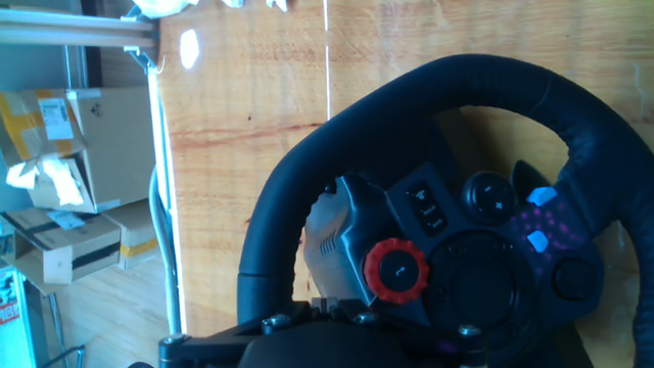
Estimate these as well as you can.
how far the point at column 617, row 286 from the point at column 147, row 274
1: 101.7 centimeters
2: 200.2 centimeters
2
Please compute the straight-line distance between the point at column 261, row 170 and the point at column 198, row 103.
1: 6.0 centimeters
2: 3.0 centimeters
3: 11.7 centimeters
3
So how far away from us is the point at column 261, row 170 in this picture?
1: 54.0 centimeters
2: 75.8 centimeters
1
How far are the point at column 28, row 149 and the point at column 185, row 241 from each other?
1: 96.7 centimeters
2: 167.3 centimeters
1
